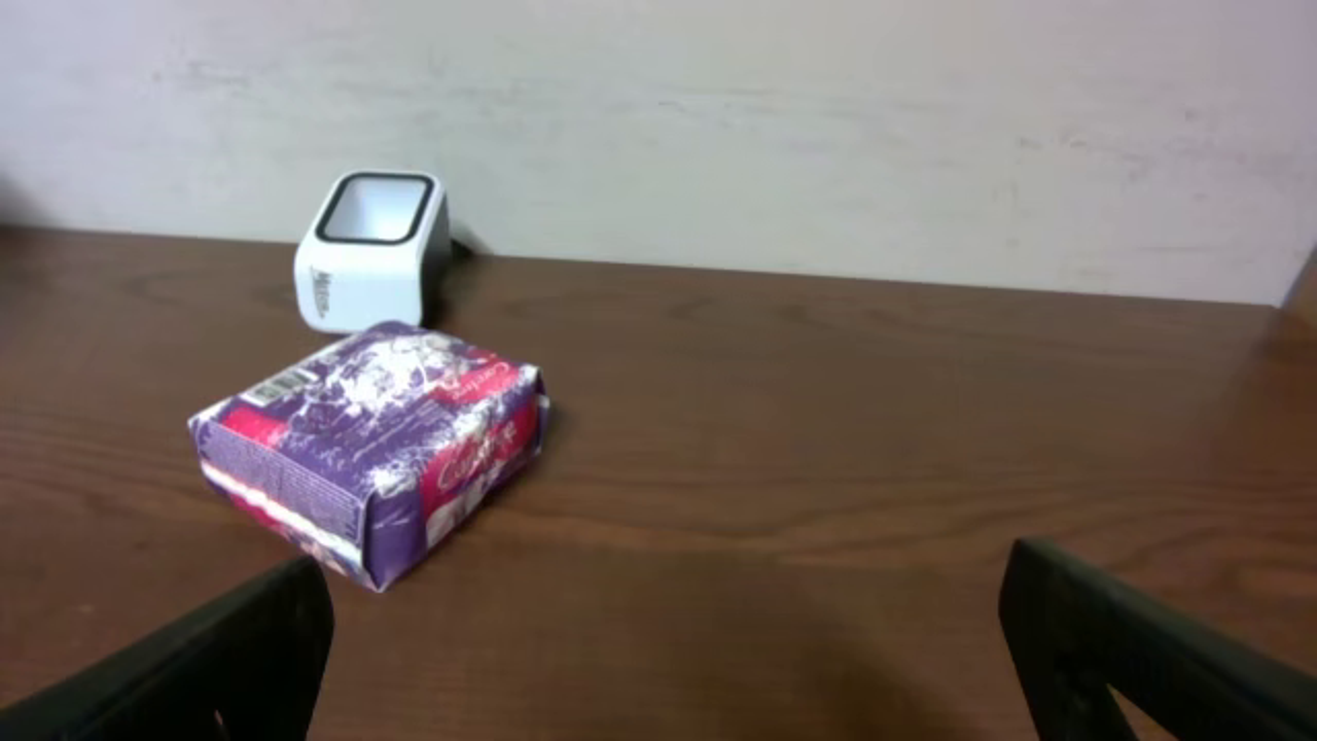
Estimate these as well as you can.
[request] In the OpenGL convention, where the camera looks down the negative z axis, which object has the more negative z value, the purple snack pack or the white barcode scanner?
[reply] the white barcode scanner
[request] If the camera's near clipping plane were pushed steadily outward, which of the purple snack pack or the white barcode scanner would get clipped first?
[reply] the purple snack pack
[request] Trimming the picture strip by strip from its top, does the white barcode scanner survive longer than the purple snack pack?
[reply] no
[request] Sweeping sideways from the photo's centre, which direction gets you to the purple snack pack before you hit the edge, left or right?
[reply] left
